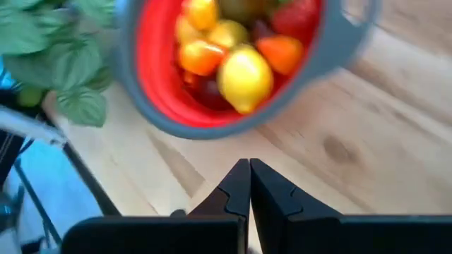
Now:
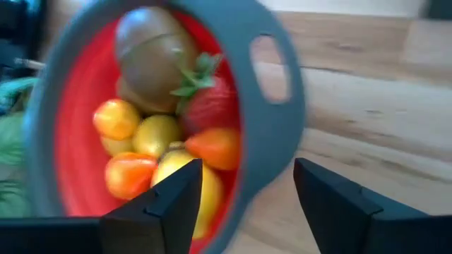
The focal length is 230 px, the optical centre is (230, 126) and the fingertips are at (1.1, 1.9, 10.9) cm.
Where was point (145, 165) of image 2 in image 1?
[216, 52]
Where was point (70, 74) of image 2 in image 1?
out of view
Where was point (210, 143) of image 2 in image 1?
[279, 46]
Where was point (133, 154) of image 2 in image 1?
[206, 43]
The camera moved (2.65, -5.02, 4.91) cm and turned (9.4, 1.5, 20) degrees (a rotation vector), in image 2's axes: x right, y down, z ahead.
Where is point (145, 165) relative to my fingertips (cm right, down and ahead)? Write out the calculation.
Same point in image 1: (216, 52)
Lens distortion: small
Corrected for the turn = (216, 52) rotated by (-9.4, -1.5, -20) degrees = (193, 101)
Shift in y = 101 − 165 = -64 px
Pixels from centre = 101 − 126 = -25 px
Depth = (focal length × move down − pixels from centre × move ahead) / shift = (230 × (-5.02) − (-25) × 4.91) / (-64) = (-1154.6 − (-122.75)) / (-64) = -1031.85 / (-64) = 16.1 cm
Right of the camera = (x − centre x) × depth / focal length = (145 − 230) × 16.1 / 230 = -6.0 cm
Down from the camera = (y − centre y) × depth / focal length = (165 − 126) × 16.1 / 230 = 2.7 cm
Offset = (right, down, depth) − fingertips = (-6.0, 2.7, 16.1) − (1.1, 1.9, 10.9) = (-7.1, 0.8, 5.2) cm
Between the fingers? no
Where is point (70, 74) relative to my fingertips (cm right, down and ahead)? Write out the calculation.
Same point in image 1: out of view, so can't triangulate
Depth ≈ 19.2 cm
Right of the camera ≈ -13.6 cm
Down from the camera ≈ -4.4 cm
Offset = (right, down, depth) − fingertips = (-13.6, -4.4, 19.2) − (1.1, 1.9, 10.9) = (-14.7, -6.3, 8.3) cm
Between the fingers? no
